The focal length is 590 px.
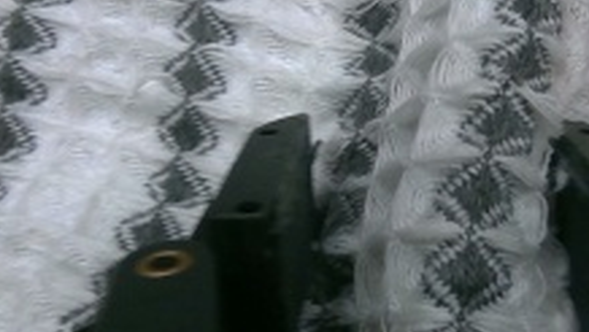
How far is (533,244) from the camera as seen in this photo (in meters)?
0.077

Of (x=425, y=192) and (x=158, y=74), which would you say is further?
(x=158, y=74)

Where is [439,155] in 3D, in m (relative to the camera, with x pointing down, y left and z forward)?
(-0.002, -0.021, 0.082)

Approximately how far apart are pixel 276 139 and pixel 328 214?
1.5 centimetres

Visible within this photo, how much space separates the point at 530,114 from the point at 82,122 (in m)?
0.077

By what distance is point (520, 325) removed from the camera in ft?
0.243

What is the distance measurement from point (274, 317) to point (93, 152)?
0.050m

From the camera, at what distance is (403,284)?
0.258 ft

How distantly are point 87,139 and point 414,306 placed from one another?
0.215 feet

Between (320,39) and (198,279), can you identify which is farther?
(320,39)

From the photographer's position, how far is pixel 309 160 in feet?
0.322

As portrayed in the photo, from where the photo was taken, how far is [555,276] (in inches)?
3.01

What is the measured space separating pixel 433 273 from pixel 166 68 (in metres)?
0.063

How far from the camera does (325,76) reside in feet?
0.354

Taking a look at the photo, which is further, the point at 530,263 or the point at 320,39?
the point at 320,39

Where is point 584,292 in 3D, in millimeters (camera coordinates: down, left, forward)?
(17, -38, 72)

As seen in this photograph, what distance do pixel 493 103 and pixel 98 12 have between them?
7.7 cm

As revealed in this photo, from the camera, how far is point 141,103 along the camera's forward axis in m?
0.110

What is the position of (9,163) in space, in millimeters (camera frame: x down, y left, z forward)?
(0, 48, 109)

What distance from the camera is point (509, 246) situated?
77 millimetres

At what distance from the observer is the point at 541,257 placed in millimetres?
77
